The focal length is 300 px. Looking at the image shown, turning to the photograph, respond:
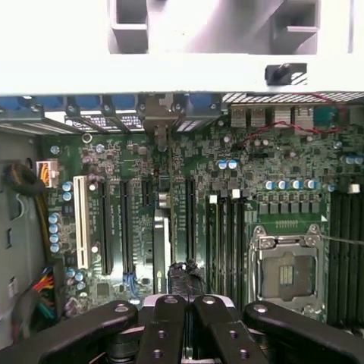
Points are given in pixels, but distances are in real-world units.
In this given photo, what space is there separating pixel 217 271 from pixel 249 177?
0.319ft

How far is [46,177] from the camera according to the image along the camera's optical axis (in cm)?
24.9

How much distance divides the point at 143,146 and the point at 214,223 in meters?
0.10

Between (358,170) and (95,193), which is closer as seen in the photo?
(95,193)

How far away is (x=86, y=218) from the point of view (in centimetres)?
27.5

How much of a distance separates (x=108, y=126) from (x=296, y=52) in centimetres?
20.5

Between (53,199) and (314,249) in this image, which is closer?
(53,199)

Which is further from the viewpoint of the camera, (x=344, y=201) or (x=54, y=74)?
(x=344, y=201)

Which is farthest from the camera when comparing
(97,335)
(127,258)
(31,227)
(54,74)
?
(127,258)

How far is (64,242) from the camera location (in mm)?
280

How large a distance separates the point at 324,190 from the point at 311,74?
18.9 centimetres

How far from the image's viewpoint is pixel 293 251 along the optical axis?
297mm

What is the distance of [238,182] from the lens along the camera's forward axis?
0.29 metres

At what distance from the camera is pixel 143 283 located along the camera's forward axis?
0.29 meters

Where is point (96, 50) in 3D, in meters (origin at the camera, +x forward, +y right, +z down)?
(0.289, -0.084, -0.128)

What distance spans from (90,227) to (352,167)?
0.26 meters

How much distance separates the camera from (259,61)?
13.5cm

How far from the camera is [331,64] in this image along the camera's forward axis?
13.7 centimetres

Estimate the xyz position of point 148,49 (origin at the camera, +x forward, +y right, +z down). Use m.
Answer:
(0.288, -0.032, -0.128)

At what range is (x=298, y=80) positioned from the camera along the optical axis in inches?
5.41

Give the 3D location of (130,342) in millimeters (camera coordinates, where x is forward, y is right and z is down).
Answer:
(93, -16, 51)

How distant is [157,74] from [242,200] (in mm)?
176

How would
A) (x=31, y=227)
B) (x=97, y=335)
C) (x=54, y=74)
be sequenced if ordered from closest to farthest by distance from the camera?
(x=97, y=335) < (x=54, y=74) < (x=31, y=227)
